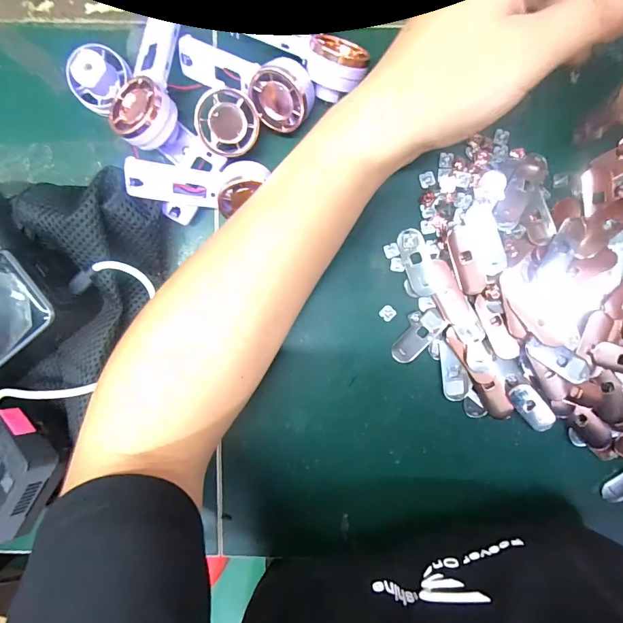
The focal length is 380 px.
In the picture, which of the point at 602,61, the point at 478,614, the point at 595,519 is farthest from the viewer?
the point at 595,519

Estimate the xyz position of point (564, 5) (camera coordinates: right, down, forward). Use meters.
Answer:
(0.113, -0.137, 0.170)

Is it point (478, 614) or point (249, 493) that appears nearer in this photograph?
point (478, 614)

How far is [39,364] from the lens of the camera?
291mm

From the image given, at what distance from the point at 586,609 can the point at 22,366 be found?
1.208ft

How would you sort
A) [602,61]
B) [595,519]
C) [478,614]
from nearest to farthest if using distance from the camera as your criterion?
[478,614], [602,61], [595,519]

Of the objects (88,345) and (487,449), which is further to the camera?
(487,449)

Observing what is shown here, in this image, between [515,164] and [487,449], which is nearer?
[515,164]

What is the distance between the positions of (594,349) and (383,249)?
0.17m

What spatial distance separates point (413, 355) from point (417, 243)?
84 mm

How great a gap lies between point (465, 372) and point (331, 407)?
0.10 metres

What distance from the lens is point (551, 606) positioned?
0.17 m

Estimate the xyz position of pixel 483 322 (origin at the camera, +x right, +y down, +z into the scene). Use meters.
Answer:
(0.125, 0.008, 0.276)

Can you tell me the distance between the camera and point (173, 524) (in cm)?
18.7

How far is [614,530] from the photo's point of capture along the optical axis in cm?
29.5

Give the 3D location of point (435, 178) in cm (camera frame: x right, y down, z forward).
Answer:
(8.9, -9.5, 27.3)

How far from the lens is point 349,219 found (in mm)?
220

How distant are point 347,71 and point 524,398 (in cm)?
26.0

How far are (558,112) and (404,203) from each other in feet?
0.41

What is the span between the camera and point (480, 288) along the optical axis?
27.4 cm

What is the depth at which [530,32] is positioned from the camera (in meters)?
0.17

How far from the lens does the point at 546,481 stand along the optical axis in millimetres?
298

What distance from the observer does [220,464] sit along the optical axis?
303mm
